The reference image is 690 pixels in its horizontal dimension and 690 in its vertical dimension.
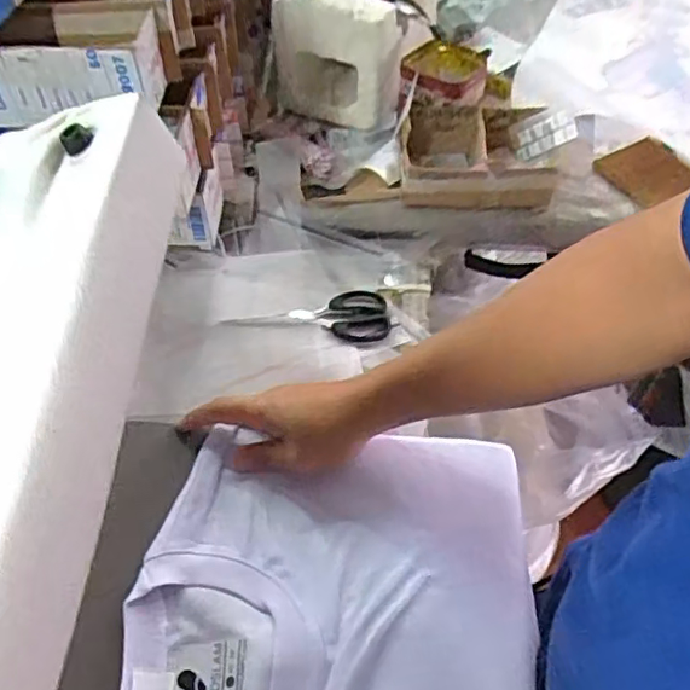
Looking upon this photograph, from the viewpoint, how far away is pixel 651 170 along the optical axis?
3.010 feet

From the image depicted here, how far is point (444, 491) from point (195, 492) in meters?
0.187

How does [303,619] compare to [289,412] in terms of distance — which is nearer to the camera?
[303,619]

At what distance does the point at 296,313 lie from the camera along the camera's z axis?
0.796 meters

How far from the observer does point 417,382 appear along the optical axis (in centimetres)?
49.1

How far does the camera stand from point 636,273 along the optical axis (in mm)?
403

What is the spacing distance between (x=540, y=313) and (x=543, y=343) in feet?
0.062

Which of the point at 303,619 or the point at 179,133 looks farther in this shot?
the point at 179,133

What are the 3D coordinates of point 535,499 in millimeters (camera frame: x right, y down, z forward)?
(304, 246, 1122)

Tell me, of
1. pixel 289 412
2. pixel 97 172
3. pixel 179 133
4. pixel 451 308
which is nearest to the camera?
pixel 97 172

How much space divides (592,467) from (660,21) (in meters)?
0.706

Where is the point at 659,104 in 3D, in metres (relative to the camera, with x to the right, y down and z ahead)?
(0.429, -0.326, 1.022)

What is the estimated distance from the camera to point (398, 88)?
0.977 meters

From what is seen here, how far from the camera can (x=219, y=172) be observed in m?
0.841

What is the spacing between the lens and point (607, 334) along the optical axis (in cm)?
42.3

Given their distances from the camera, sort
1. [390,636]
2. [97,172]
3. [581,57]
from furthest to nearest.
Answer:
[581,57], [390,636], [97,172]

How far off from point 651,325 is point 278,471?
0.278 m

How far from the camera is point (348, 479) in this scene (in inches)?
20.94

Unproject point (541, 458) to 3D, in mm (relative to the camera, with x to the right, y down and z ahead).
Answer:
(318, 184, 1147)

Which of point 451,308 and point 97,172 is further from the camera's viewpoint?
point 451,308

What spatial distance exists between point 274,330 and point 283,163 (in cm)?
24.2

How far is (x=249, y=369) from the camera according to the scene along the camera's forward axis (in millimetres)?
747

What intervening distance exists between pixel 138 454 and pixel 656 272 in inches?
14.75
